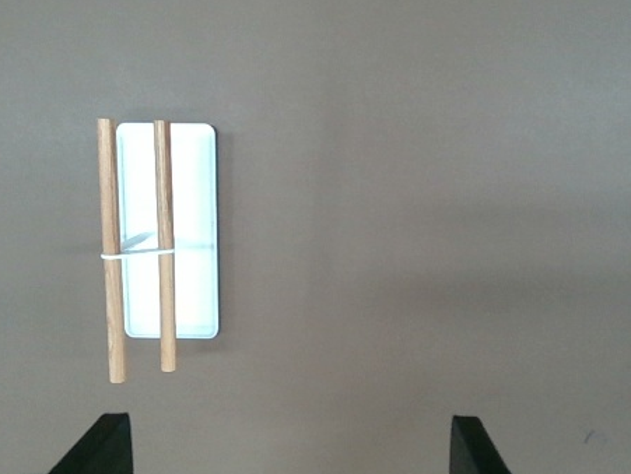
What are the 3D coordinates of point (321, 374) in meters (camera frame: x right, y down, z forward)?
(0.007, 0.161, 0.636)

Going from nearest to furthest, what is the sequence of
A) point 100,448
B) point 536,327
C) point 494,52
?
point 100,448 → point 494,52 → point 536,327

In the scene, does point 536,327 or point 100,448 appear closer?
point 100,448

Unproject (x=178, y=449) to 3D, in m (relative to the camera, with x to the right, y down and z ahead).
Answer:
(-0.165, 0.256, 0.649)

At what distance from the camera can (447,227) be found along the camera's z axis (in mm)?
612

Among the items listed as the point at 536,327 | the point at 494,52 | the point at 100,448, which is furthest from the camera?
the point at 536,327

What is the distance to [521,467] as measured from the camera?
25.67 inches

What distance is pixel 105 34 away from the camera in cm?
58.4

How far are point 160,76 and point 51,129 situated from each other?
0.134 m

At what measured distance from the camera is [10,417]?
25.35 inches

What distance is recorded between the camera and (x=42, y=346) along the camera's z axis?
632 mm

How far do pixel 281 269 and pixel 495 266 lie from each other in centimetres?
24.5

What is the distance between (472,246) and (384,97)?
195 mm

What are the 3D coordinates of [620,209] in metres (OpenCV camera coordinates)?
(0.348, -0.032, 0.609)

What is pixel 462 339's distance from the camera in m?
0.630

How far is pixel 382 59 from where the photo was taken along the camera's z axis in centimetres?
58.6

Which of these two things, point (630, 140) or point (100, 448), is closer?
point (100, 448)

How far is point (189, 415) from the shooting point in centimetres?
64.4

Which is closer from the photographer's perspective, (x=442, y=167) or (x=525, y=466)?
(x=442, y=167)

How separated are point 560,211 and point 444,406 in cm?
26.4

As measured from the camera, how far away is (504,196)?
60.7 cm

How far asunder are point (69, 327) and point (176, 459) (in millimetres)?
203

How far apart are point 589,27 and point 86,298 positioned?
2.089 ft
